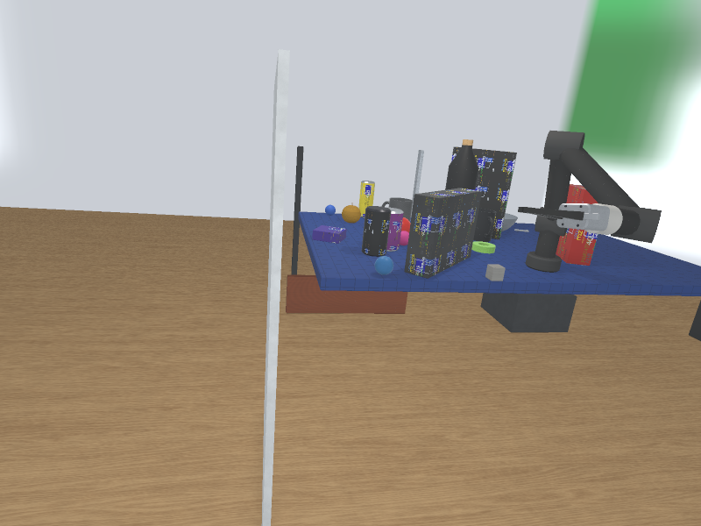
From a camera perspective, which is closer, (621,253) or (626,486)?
(621,253)

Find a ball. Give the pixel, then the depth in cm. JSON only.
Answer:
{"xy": [384, 265], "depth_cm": 92.9}

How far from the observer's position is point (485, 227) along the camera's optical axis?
1.36 m

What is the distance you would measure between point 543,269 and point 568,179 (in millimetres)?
236

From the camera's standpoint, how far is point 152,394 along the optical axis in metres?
1.91

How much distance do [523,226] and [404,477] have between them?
1079 mm

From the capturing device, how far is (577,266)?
117.9 cm

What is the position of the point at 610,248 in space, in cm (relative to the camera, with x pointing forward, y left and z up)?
(144.5, -89.1, 5.0)

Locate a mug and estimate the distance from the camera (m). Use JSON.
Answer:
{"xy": [485, 225], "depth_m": 1.355}

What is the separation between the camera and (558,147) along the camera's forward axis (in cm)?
93.6

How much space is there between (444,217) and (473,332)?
2.07 m

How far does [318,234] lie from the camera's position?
1.19 m

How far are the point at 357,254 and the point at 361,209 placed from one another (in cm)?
51.9

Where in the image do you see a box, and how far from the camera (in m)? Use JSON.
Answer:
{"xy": [329, 234], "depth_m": 1.185}

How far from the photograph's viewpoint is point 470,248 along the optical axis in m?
1.15

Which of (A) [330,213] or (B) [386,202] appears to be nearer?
(B) [386,202]

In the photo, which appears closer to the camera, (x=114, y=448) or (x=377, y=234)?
(x=377, y=234)

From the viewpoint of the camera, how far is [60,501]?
4.434 ft

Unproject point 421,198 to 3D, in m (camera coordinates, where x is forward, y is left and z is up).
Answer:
(0.925, -0.157, 0.141)

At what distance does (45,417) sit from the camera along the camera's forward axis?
1.71 metres
